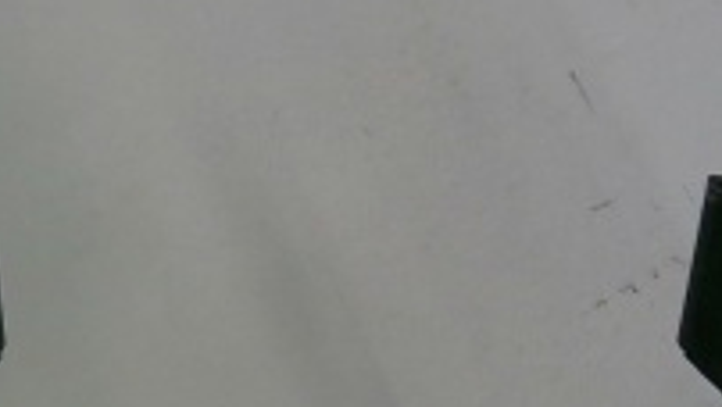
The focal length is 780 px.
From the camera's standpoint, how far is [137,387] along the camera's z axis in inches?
9.51

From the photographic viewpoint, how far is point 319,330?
0.819ft

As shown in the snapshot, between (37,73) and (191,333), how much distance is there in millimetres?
105

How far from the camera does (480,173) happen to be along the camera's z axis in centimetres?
26.3

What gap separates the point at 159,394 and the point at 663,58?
202mm

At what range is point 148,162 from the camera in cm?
25.5

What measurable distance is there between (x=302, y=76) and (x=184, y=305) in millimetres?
87

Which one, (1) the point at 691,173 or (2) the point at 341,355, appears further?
(1) the point at 691,173

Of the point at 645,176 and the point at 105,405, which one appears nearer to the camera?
the point at 105,405

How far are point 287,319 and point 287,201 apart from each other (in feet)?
0.13

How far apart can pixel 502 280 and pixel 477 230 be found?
0.70 inches

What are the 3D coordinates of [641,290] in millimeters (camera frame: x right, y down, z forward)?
(88, 27, 261)

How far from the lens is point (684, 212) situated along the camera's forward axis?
0.27 metres

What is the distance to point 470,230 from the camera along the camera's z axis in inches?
10.21

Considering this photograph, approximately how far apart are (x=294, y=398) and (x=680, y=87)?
16.5 centimetres

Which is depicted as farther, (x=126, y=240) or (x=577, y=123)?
(x=577, y=123)

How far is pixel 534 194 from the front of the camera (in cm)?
26.3

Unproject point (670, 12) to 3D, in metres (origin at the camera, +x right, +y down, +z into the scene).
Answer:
(0.105, -0.066, 0.279)

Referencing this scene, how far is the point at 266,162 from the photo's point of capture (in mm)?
258

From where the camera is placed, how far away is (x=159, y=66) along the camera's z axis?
26.1 cm

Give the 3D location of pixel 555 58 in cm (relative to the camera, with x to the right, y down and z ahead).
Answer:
(6.5, -5.0, 27.3)
